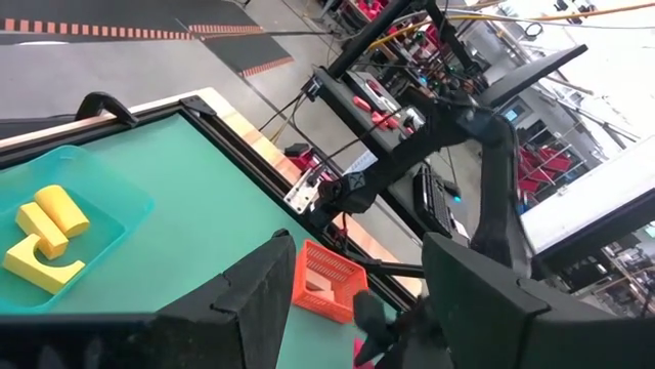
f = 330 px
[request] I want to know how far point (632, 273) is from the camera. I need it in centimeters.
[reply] 413.8 cm from the camera.
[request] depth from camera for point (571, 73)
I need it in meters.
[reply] Roughly 4.145 m from the viewpoint.
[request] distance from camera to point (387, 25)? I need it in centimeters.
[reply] Depth: 99.9 cm.
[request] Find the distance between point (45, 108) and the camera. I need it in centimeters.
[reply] Around 145.7 cm.
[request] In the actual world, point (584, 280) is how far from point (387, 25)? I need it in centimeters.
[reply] I get 513.8 cm.
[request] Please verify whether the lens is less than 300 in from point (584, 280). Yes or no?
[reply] yes
